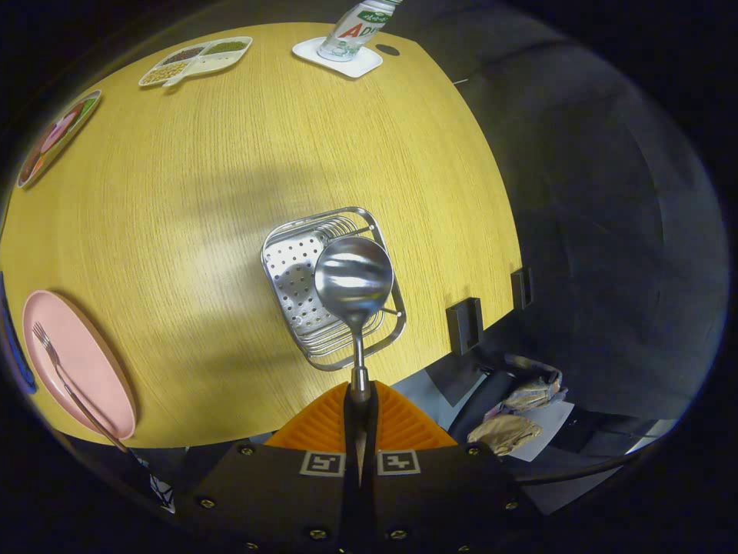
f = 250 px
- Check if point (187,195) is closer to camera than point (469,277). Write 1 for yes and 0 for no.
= 1
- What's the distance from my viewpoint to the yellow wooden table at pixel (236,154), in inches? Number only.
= 8.1
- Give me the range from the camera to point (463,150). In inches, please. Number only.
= 14.4
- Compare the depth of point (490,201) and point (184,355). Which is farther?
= point (490,201)
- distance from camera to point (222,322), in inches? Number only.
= 8.2
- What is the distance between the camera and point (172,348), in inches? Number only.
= 7.0
